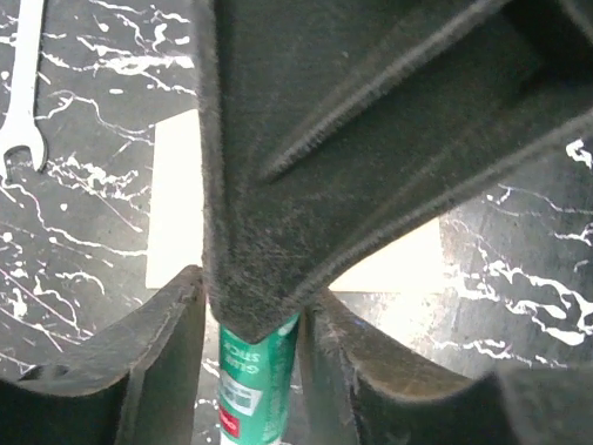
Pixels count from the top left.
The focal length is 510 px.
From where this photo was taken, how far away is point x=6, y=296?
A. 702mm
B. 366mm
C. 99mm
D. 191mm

B.

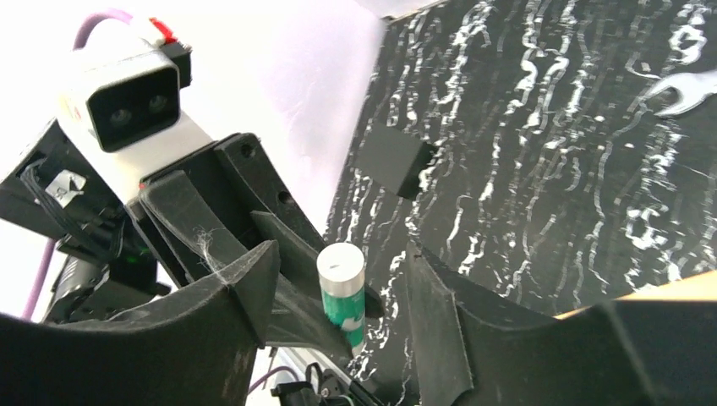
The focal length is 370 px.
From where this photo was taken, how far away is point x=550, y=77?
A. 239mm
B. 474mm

B.

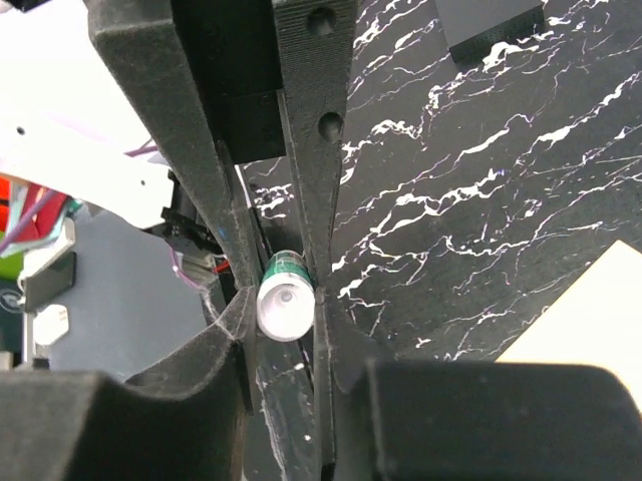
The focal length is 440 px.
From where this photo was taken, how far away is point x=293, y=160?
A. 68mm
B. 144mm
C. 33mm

B.

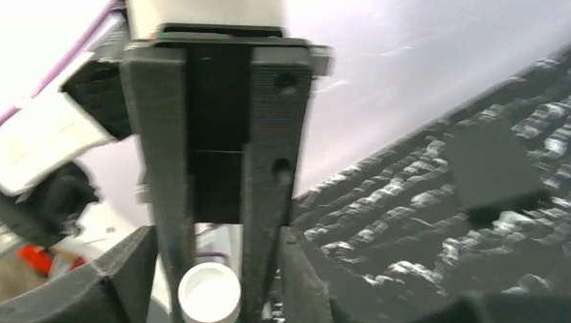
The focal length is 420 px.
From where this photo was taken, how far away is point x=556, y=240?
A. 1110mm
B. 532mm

B.

